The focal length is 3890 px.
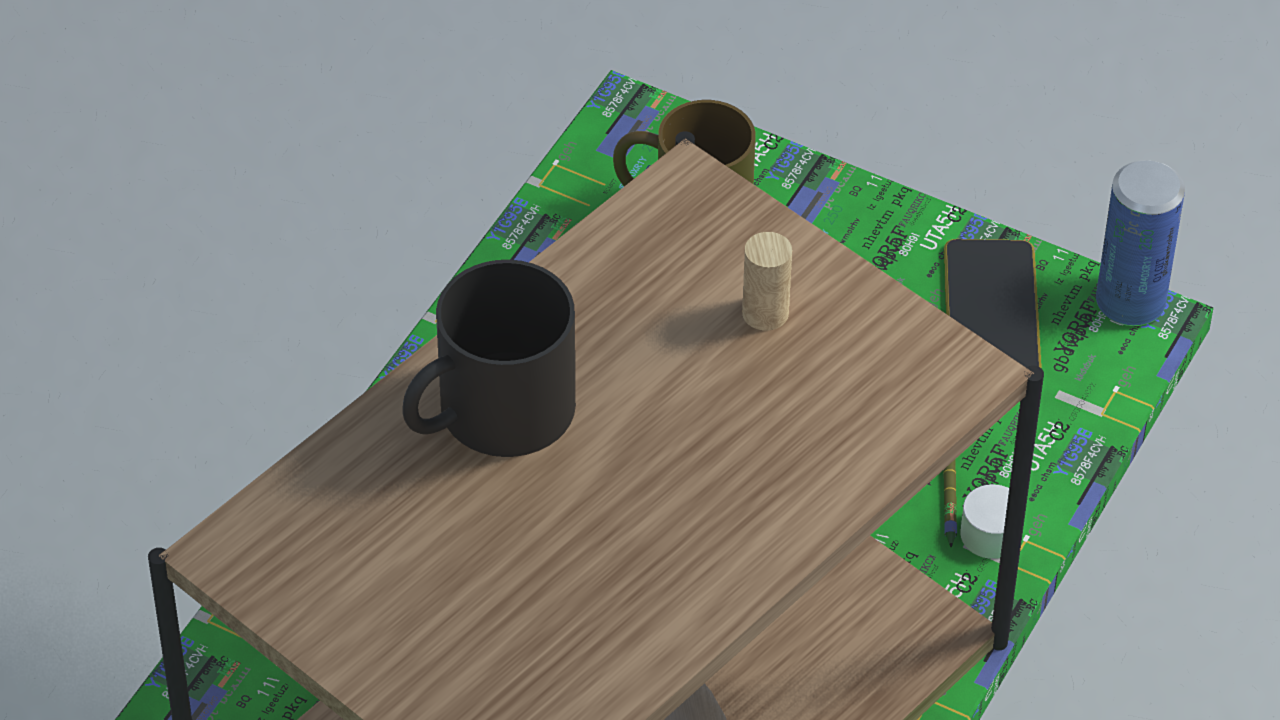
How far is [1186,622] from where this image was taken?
3.821 metres

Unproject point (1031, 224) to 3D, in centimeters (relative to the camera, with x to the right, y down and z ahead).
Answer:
(41.9, -14.5, 415.8)

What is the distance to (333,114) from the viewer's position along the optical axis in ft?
13.962

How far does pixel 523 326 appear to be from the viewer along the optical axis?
2.499m

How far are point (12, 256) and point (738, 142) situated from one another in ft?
4.521

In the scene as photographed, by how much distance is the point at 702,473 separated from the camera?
2462 mm

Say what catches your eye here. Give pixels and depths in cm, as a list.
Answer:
- mug [501, 360]: 251.6 cm
- cylinder [767, 281]: 250.2 cm

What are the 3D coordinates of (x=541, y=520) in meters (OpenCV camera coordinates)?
(-0.062, 0.101, 2.437)

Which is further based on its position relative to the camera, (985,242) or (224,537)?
(985,242)

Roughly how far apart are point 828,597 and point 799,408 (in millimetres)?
287

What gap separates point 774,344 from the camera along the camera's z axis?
2532 mm

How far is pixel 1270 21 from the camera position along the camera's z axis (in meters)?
4.357

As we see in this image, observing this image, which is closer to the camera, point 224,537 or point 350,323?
point 224,537

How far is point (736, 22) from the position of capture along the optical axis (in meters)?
4.351

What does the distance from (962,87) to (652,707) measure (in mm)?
2038

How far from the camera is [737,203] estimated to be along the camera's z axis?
2611mm

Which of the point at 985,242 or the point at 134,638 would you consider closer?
the point at 985,242

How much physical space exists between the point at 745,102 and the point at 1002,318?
4.512 ft
